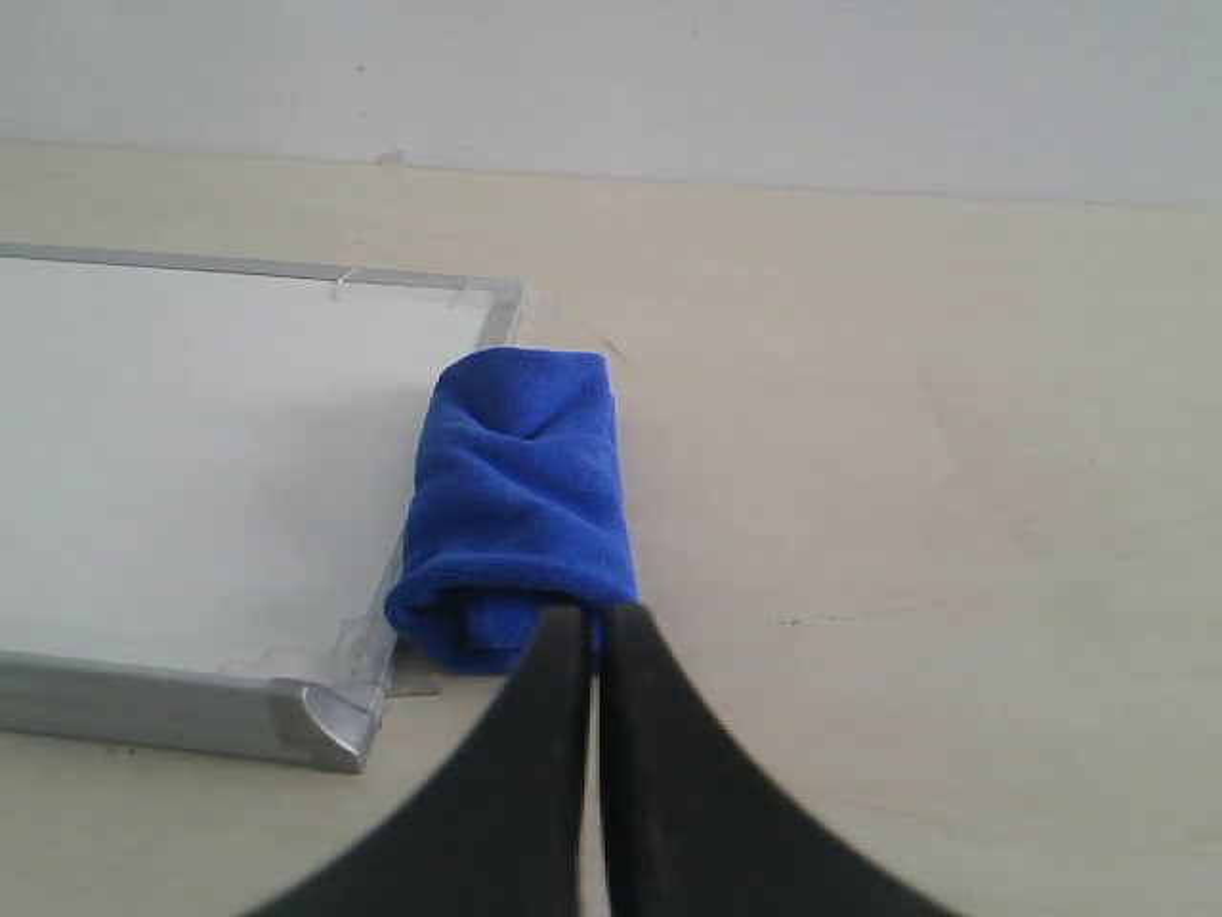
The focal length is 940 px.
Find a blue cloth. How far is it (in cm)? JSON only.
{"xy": [516, 516], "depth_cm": 30.5}
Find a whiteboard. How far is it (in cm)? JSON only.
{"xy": [210, 419], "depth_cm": 43.2}
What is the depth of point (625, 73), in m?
0.62
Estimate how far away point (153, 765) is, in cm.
29.5
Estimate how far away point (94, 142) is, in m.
0.69
